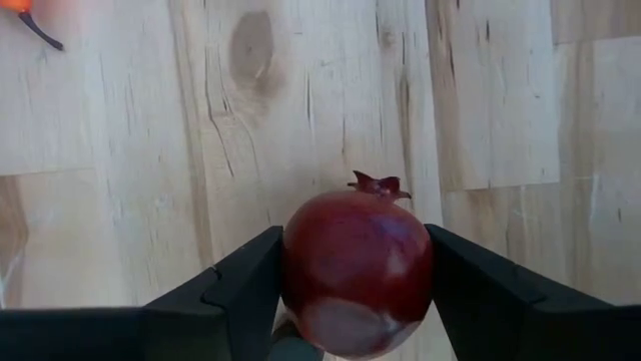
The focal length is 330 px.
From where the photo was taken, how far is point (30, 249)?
0.422ft

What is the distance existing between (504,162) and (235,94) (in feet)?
0.34

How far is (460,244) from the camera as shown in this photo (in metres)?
0.09

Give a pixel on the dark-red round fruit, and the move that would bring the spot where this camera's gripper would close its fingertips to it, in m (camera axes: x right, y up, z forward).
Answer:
(358, 266), offset (-0.003, -0.002, -0.031)

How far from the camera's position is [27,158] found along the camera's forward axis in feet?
0.42

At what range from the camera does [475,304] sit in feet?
0.24

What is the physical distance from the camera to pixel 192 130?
124 mm

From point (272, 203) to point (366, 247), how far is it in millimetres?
54

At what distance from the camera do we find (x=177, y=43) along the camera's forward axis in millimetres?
123

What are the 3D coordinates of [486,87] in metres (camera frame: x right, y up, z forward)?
(0.058, 0.034, 0.118)

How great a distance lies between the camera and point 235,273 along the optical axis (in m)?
0.07

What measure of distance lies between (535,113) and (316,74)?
8.1 centimetres

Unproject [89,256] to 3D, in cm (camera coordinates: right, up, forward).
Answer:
(-9.4, -3.0, 12.8)

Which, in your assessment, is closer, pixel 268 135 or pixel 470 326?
pixel 470 326

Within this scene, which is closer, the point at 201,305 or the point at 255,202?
the point at 201,305

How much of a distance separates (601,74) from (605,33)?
1.5 centimetres

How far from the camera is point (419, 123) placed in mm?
120
